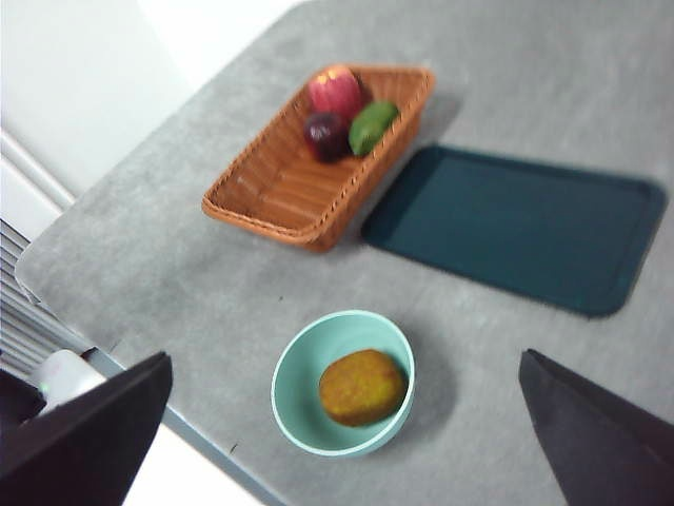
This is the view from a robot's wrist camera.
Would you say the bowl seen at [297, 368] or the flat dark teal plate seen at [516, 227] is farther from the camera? flat dark teal plate
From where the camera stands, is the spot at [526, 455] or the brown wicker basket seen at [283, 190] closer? spot at [526, 455]
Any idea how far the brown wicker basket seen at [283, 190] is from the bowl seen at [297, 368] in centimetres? 28
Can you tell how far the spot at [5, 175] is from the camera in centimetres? 123
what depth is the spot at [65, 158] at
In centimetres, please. 133
